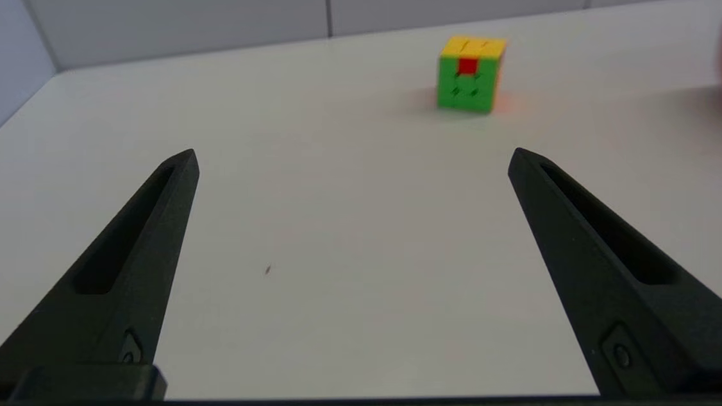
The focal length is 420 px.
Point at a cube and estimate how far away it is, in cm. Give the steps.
Location: (471, 57)
Opposite edges: (465, 109), (474, 38)
Span in pixels = sqrt((474 - 465)**2 + (109 - 38)**2) = 72 px
Physical span ~ 7.0 cm
Distance from the camera = focal length * physical span / span in pixels = 420 * 7.0 / 72 = 40.8 cm
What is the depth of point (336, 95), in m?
0.476
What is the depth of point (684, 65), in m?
0.464
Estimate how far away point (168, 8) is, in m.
0.579
